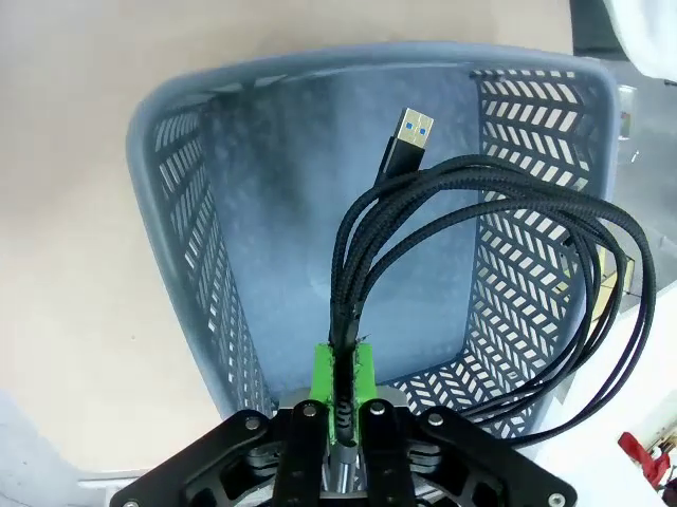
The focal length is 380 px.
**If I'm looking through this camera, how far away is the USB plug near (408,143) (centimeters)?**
That's 13.1 centimeters.

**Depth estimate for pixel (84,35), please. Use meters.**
0.171 meters or so.

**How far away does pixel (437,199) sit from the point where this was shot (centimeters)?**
Around 28.6 centimeters.

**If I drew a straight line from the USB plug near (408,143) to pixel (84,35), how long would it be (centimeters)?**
It's about 21.4 centimeters.

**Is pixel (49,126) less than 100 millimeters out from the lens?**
no

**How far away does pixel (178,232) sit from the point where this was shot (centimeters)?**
13.8 centimeters.

